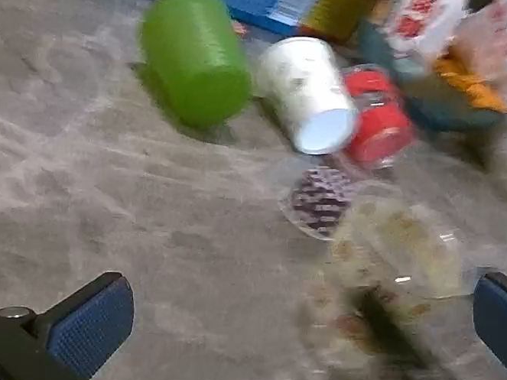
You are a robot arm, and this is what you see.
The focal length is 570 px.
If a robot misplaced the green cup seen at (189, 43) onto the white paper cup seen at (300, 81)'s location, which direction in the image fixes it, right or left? left
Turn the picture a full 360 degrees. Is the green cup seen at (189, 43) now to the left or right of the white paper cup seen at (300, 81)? left
